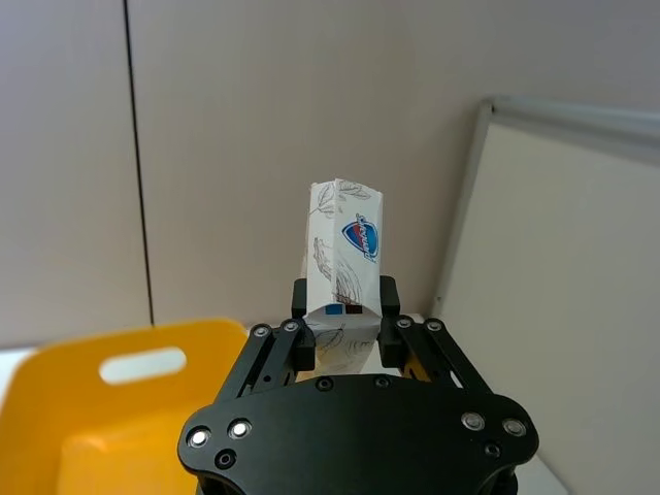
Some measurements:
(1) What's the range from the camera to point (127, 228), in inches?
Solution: 17 inches
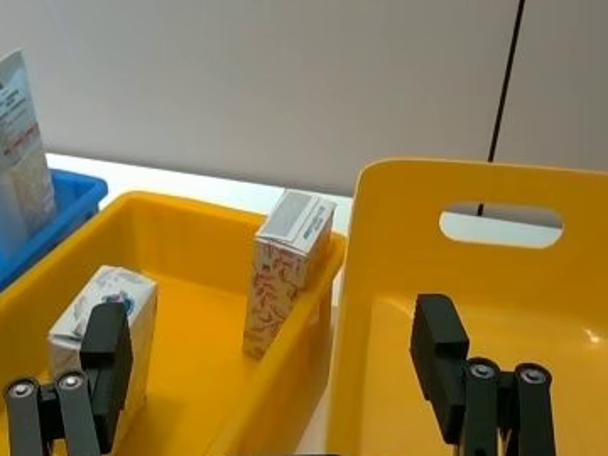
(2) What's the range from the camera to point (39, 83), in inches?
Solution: 24 inches
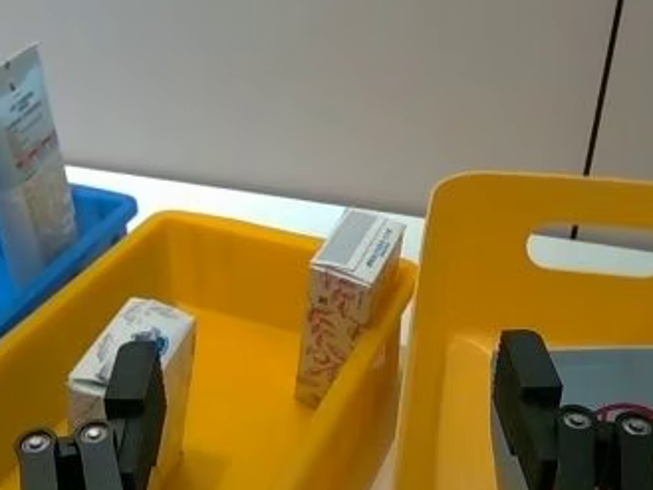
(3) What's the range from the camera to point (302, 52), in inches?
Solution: 22 inches
